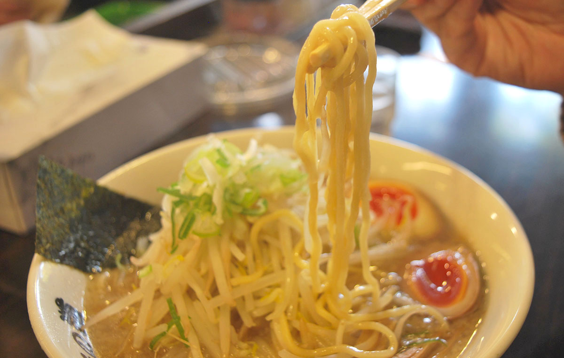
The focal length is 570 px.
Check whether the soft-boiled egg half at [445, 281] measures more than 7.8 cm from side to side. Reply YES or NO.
NO
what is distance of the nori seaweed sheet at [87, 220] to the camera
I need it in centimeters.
30.2 cm
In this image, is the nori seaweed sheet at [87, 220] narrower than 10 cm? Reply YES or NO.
YES
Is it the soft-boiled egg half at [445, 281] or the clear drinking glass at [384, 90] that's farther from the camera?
the clear drinking glass
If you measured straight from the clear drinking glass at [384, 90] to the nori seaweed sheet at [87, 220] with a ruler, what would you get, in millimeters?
251 mm
